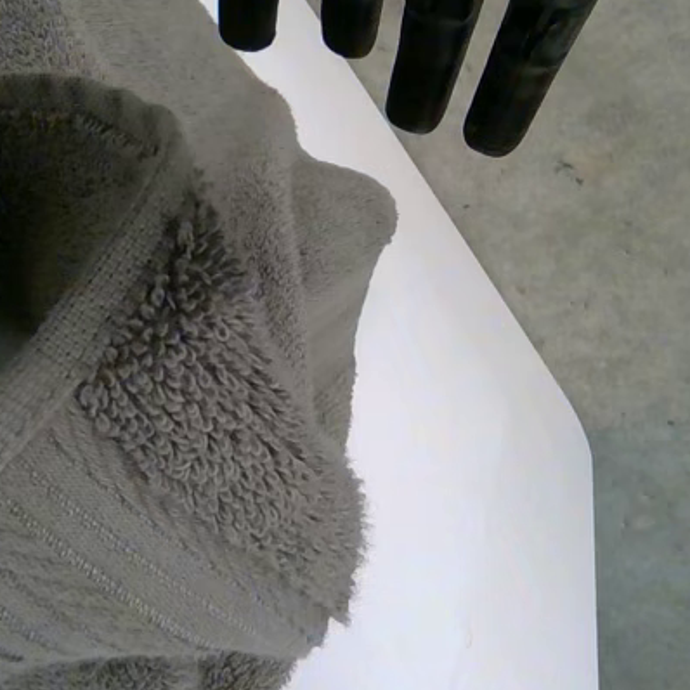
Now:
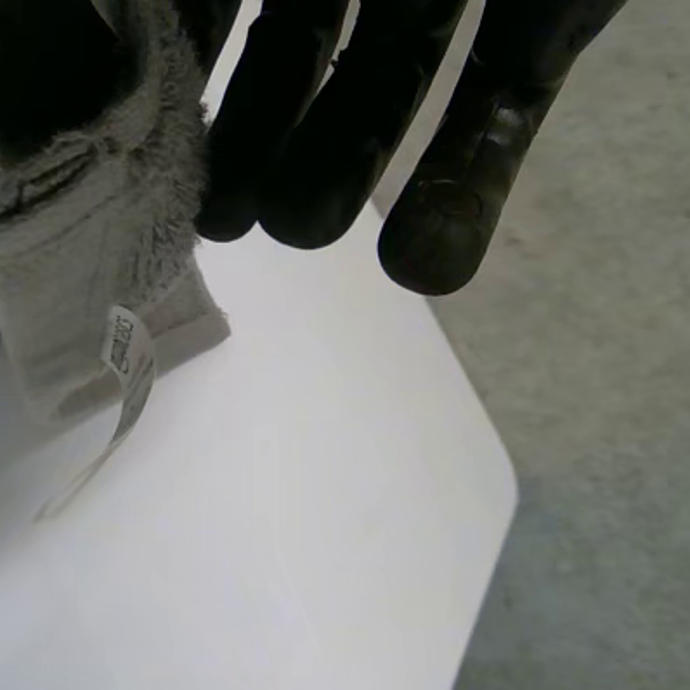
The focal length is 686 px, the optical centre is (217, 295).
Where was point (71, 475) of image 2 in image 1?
hidden
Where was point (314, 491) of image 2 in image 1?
[430, 470]
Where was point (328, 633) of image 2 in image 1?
[481, 649]
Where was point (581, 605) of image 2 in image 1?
[662, 564]
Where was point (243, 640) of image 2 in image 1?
[405, 681]
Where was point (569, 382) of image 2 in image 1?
[638, 318]
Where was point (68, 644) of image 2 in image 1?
out of view
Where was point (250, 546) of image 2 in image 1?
[386, 552]
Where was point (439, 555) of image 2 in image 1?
[549, 529]
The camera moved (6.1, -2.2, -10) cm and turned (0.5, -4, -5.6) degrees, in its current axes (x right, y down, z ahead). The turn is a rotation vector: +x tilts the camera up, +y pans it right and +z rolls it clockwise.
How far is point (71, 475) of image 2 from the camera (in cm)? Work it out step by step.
Same point in image 1: hidden, so can't triangulate
Estimated depth ~ 31.9 cm
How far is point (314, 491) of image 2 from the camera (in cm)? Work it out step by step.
Same point in image 1: (430, 470)
Lens distortion: small
Without the rotation = (430, 470) rotated by (-0.5, 4, 5.6) degrees = (465, 504)
Shift in x = 465 - 314 = 151 px
Pixels from centre = 465 - 217 = 248 px
Depth = (focal length * move right - pixels from centre * move ahead) / shift = (686 * 6.1 - 248 * (-10)) / 151 = (4184.6 - (-2480)) / 151 = 6664.6 / 151 = 44.1 cm
